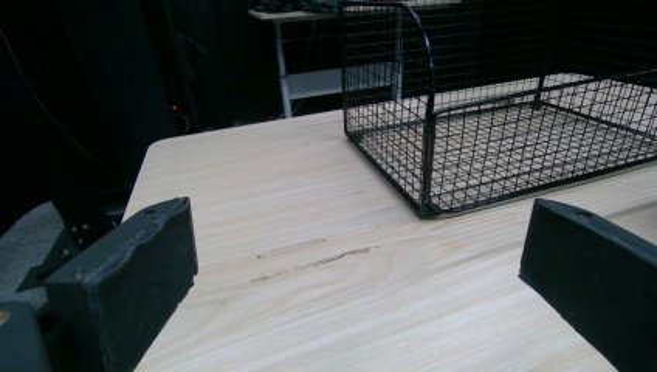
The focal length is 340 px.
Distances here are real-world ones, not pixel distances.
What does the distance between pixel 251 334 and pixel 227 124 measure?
2.154 metres

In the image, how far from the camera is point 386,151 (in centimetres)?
41.3

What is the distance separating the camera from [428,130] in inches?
9.65

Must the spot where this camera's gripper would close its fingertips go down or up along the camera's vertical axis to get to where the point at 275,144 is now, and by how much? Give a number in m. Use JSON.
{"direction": "up", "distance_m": 0.064}

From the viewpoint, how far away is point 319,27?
2249mm

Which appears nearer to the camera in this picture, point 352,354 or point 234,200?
point 352,354

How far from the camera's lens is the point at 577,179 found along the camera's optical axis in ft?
1.051

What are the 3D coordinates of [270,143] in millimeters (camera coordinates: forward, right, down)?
(466, -81, -59)

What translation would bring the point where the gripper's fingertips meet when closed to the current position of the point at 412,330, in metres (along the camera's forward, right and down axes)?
(0.088, 0.041, 0.079)

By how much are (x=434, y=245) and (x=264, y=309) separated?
137 mm

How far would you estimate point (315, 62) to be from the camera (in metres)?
2.339

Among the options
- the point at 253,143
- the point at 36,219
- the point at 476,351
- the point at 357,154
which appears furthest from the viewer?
the point at 36,219

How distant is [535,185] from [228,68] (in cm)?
206.3

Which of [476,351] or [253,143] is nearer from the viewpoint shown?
[476,351]

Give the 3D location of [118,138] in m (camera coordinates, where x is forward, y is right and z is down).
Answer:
(1.360, -0.855, -0.194)

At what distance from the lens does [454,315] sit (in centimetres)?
20.8

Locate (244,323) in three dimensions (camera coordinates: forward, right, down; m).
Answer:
(0.215, -0.054, 0.088)

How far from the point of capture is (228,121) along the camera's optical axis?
2205mm

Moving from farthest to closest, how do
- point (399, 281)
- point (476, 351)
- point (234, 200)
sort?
point (234, 200)
point (399, 281)
point (476, 351)

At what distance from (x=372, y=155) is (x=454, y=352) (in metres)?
0.256

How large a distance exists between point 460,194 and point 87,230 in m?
1.446

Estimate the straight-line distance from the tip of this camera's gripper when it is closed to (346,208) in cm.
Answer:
20.5

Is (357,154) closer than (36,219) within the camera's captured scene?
Yes

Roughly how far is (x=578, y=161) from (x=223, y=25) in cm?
204.4

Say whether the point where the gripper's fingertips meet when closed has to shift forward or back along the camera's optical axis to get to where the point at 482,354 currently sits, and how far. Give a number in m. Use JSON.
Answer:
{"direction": "forward", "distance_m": 0.072}

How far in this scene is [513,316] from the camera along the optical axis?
20.5 centimetres

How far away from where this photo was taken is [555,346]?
18.6 cm
